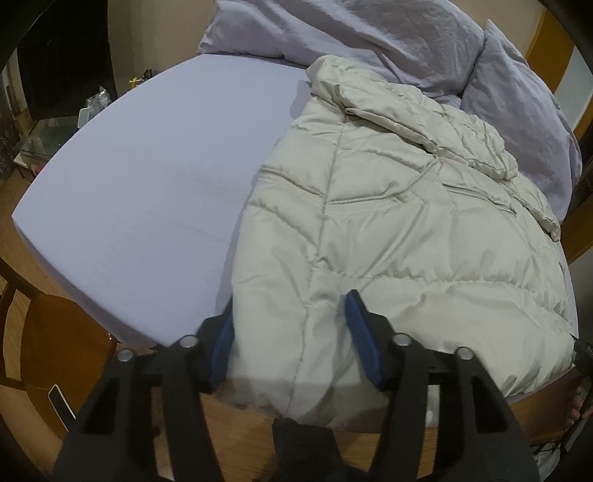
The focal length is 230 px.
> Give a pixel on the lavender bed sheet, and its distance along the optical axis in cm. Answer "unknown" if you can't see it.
(148, 185), 16.2 centimetres
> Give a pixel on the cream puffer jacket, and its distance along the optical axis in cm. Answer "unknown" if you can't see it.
(389, 222), 14.3 centimetres
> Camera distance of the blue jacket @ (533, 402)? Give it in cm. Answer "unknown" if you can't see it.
unknown
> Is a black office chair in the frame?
No
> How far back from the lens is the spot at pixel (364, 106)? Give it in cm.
Roughly 19.3 centimetres
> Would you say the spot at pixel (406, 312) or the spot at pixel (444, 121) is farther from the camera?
The spot at pixel (444, 121)
